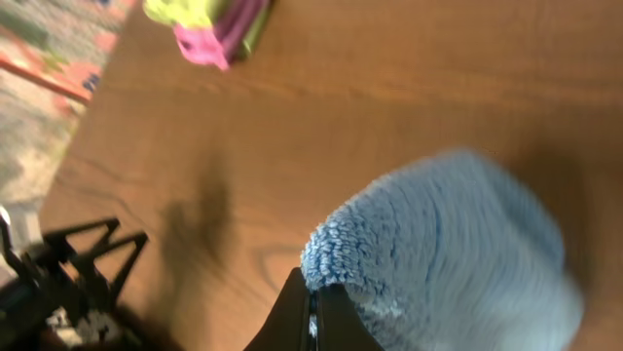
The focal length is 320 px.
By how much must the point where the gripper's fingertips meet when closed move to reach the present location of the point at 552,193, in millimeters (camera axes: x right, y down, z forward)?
(200, -19, 161)

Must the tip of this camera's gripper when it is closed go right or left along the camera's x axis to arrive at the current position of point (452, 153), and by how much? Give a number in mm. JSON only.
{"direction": "right", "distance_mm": 139}

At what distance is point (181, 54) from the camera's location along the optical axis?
0.625 m

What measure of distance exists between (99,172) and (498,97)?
2.378 feet

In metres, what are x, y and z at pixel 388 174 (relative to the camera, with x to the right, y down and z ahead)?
(0.085, 0.000, 0.333)

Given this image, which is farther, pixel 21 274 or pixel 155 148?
pixel 155 148

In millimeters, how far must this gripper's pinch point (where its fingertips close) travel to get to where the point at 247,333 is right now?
319

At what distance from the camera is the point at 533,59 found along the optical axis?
29.1cm

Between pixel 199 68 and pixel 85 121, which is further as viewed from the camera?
pixel 85 121

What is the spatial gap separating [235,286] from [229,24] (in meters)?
0.378

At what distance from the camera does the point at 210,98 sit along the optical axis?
530mm

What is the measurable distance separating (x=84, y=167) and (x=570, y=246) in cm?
85.4

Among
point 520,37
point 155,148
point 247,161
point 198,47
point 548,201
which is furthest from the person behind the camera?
point 155,148

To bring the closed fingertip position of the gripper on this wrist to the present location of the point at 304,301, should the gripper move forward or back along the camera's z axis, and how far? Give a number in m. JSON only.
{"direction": "back", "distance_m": 0.023}

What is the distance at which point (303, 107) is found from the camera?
1.378 feet

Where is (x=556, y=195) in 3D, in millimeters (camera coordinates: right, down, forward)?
(201, 17, 254)

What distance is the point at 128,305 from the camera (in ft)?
1.614

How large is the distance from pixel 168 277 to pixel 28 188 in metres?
0.898

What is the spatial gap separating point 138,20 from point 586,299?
3.151 feet

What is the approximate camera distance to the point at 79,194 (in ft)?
2.236

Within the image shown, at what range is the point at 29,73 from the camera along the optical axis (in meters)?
0.922

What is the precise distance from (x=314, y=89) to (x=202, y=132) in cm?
21.0

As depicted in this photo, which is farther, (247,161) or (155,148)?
(155,148)

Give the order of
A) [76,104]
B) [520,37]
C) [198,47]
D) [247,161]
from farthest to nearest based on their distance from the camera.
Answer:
[76,104] → [198,47] → [247,161] → [520,37]

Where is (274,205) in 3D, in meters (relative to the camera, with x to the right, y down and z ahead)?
(-0.042, 0.039, 0.399)

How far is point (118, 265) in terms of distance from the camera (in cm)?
53.3

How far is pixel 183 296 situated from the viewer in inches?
17.14
